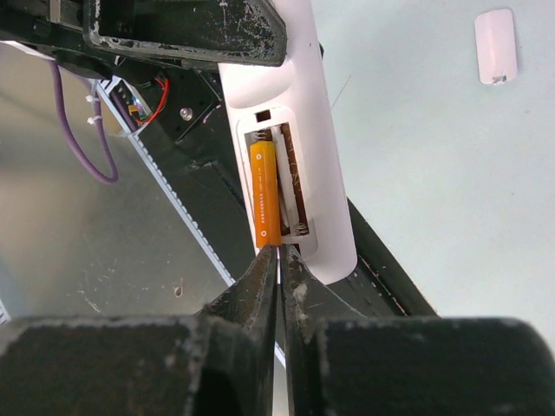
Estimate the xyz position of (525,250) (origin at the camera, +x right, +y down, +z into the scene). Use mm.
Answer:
(203, 34, 302)

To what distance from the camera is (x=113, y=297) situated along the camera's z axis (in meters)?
0.46

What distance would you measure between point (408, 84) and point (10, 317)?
61.2cm

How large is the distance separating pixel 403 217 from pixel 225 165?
0.624 feet

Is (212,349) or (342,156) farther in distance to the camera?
(342,156)

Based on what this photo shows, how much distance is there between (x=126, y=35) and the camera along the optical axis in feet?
0.51

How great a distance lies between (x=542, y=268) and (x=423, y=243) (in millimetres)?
92

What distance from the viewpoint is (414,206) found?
1.095ft

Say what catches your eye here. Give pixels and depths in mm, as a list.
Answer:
- battery cover (496, 45): 302 mm
- remote control (317, 139): 145 mm
- bench (472, 216): 316 mm
- seated battery (264, 192): 147 mm

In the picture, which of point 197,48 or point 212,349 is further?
point 197,48

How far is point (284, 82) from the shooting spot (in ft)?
0.47

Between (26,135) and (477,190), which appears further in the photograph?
(26,135)

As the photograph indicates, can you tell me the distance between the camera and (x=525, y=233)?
0.30 m

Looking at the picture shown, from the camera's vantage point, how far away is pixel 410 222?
335 mm

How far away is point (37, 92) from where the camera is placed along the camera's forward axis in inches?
20.05

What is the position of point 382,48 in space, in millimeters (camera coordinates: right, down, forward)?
(96, -146, 340)

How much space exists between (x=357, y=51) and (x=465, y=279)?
0.23 meters

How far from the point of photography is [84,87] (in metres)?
0.48
